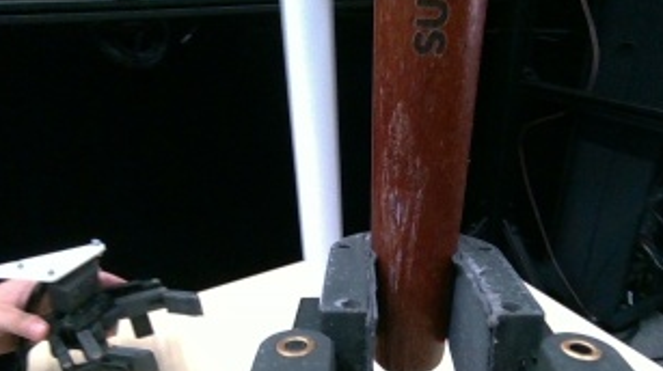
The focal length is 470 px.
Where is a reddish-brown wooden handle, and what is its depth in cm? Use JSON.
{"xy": [430, 9], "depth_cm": 7.1}
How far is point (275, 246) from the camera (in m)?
1.218
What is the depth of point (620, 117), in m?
1.086
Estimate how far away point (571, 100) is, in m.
1.185
